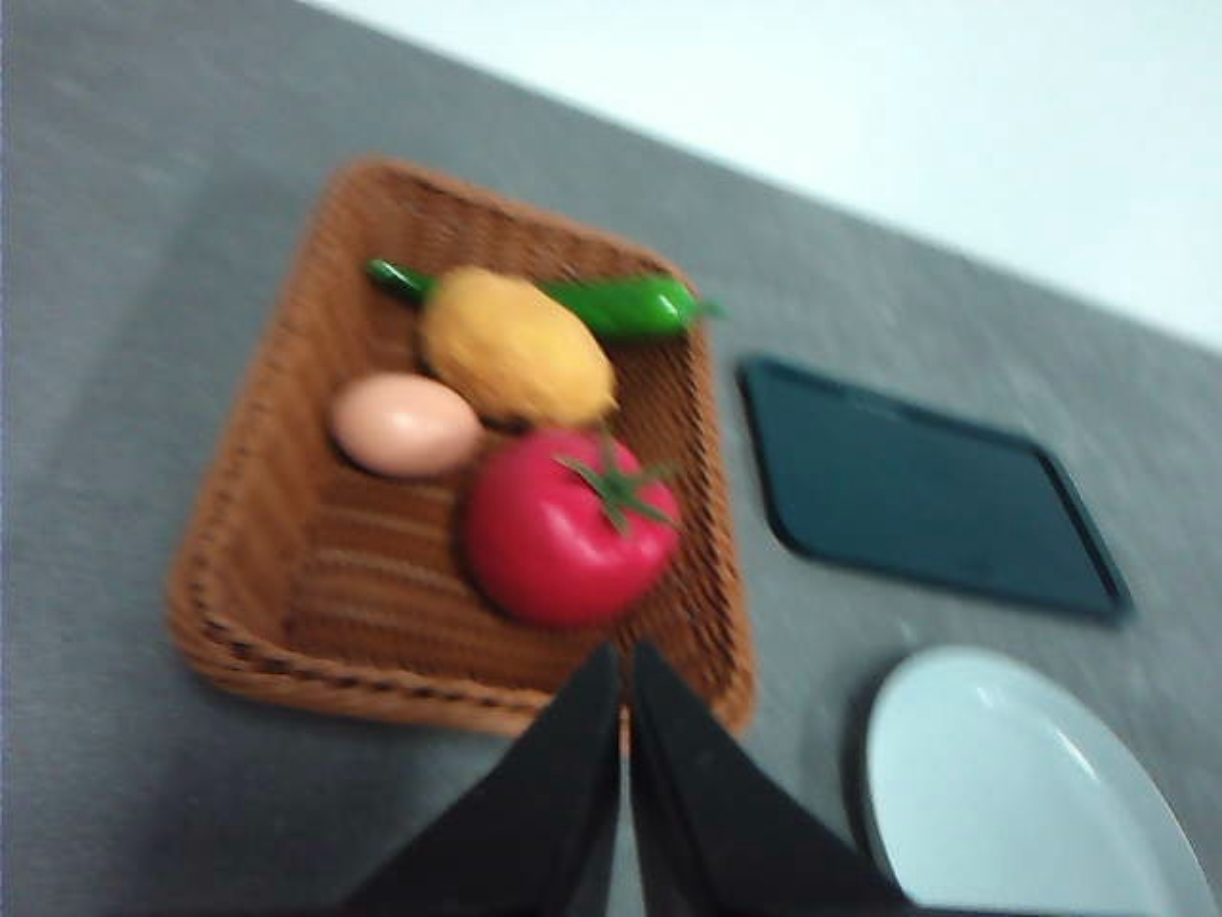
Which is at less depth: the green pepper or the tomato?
the tomato
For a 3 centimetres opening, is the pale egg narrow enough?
no
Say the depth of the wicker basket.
about 29.0 centimetres
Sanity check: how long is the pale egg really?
about 6.1 centimetres
